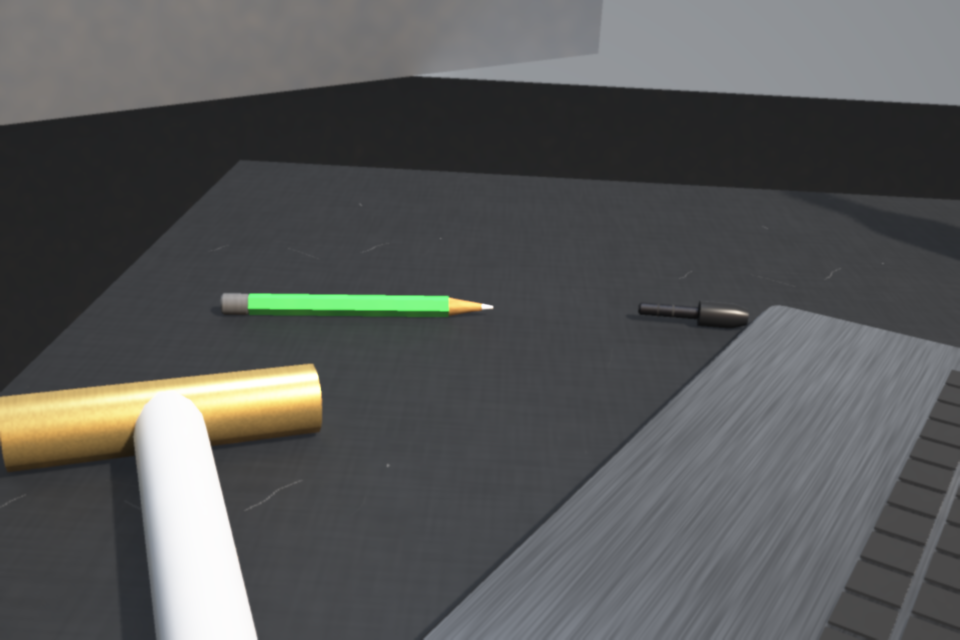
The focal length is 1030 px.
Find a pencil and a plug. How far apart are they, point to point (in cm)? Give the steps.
Pencil: at (345, 305), depth ≈ 50.5 cm
Plug: at (702, 314), depth ≈ 51.3 cm
Difference in the image plane ≈ 17.6 cm
Depth difference = 51.3 - 50.5 = 0.8 cm
Distance = √(difference in the image plane² + depth difference²) = √(17.6² + 0.8²) = 17.6 cm
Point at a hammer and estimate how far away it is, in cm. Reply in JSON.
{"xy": [172, 472], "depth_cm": 32.3}
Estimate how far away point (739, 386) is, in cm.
43.1
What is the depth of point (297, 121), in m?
3.956
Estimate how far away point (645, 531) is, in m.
0.329
